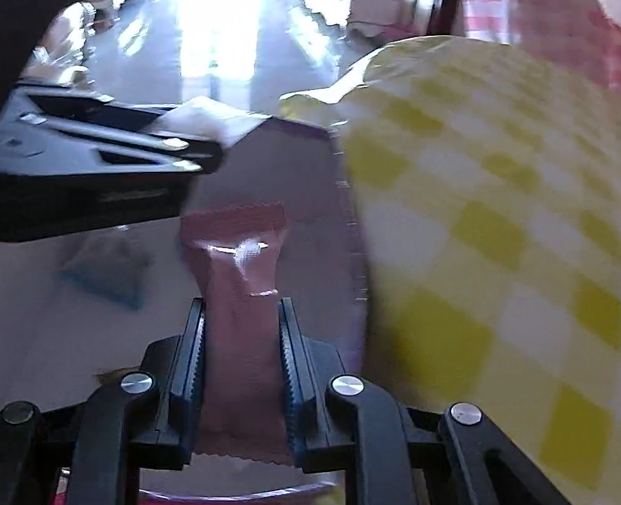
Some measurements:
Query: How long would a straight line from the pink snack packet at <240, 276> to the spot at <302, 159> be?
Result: roughly 0.261m
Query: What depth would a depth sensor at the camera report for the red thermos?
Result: no red thermos in this image
